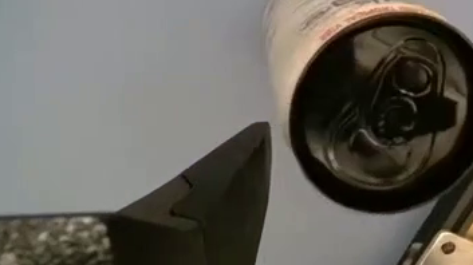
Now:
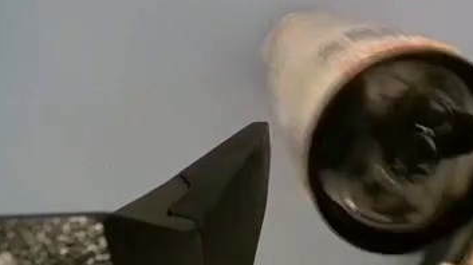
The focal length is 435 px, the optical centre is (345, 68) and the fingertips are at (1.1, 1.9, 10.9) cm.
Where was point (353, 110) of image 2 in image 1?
[334, 74]
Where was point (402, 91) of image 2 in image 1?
[383, 56]
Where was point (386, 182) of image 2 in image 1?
[370, 144]
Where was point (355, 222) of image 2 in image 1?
[339, 182]
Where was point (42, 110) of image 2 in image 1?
[47, 81]
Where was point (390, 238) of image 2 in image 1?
[377, 197]
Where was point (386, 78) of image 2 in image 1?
[367, 43]
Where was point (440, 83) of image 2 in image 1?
[422, 48]
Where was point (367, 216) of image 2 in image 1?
[352, 176]
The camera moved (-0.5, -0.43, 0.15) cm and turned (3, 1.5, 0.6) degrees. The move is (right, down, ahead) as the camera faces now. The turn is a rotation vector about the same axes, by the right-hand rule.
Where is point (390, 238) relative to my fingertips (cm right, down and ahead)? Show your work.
Same point in image 1: (377, 197)
Lens distortion: small
Corrected for the turn = (377, 197) rotated by (-3, -1.5, -0.6) degrees = (368, 222)
Disparity in x = 368 − 390 = -22 px
Pixels from centre = 368 − 345 = 23 px
Depth = (focal length × move right − pixels from centre × move ahead) ÷ disparity = (435 × (-0.5) − 23 × 0.15) ÷ (-22) = (-217.5 − 3.45) ÷ (-22) = -220.95 ÷ (-22) = 10.0 cm
Right of the camera = (x − centre x) × depth ÷ focal length = (390 − 345) × 10.0 ÷ 435 = 1.0 cm
Down from the camera = (y − centre y) × depth ÷ focal length = (238 − 68) × 10.0 ÷ 435 = 3.9 cm
Offset = (right, down, depth) − fingertips = (1.0, 3.9, 10.0) − (1.1, 1.9, 10.9) = (-0.1, 2.0, -0.9) cm
Between the fingers? maybe
